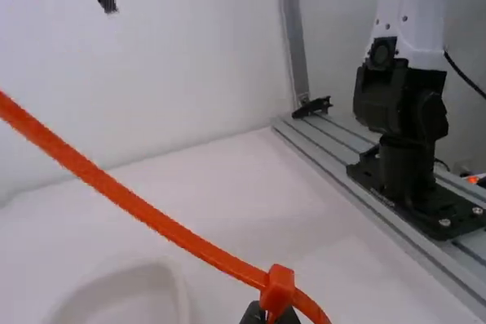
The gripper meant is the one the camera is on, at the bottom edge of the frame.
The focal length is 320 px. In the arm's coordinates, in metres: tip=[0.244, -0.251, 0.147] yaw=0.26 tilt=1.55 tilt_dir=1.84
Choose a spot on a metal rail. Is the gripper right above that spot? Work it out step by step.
Metal rail: at (457, 254)
Where the gripper would land: below the picture
Error right in the picture ~ 0.152 m
Error up in the picture ~ 0.181 m
Picture right, in the arm's axes = (cos(yaw), sin(yaw)) = (cos(0.26), sin(0.26)) = (0.966, 0.257)
Picture up, in the arm's axes = (-sin(yaw), cos(yaw)) = (-0.257, 0.966)
Move = error right * picture right + error up * picture up = 0.152 * (0.966, 0.257) + 0.181 * (-0.257, 0.966) = (0.100, 0.214) m
Goal = tip + move = (0.244, -0.251) + (0.100, 0.214) = (0.344, -0.037) m
Distance to move = sqrt(0.100**2 + 0.214**2) = 0.236 m
Lined up (within 0.02 m)? 0.236 >= 0.02, so no
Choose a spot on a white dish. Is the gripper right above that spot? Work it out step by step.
White dish: at (107, 322)
Where the gripper would land: below the picture
Error right in the picture ~ -0.221 m
Error up in the picture ~ 0.177 m
Picture right, in the arm's axes = (cos(yaw), sin(yaw)) = (cos(0.26), sin(0.26)) = (0.966, 0.257)
Picture up, in the arm's axes = (-sin(yaw), cos(yaw)) = (-0.257, 0.966)
Move = error right * picture right + error up * picture up = -0.221 * (0.966, 0.257) + 0.177 * (-0.257, 0.966) = (-0.259, 0.114) m
Goal = tip + move = (0.244, -0.251) + (-0.259, 0.114) = (-0.015, -0.137) m
Distance to move = sqrt((-0.259)**2 + 0.114**2) = 0.283 m
Lined up (within 0.02 m)? 0.283 >= 0.02, so no
